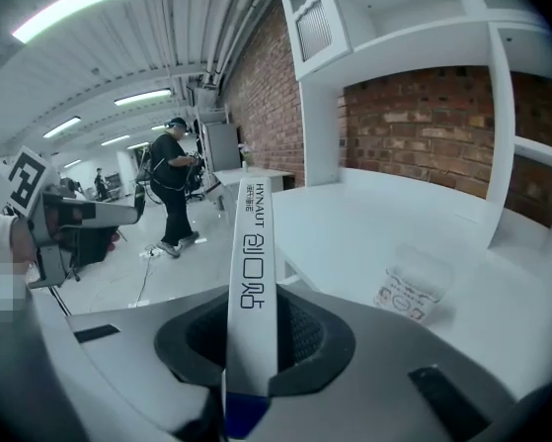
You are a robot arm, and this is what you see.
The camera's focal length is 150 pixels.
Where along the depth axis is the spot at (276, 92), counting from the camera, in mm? 1121
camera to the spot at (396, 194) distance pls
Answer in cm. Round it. 52
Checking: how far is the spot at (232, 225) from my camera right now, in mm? 1992
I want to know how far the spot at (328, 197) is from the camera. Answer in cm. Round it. 57
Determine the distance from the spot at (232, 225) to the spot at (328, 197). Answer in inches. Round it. 64
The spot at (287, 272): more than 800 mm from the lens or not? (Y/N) N
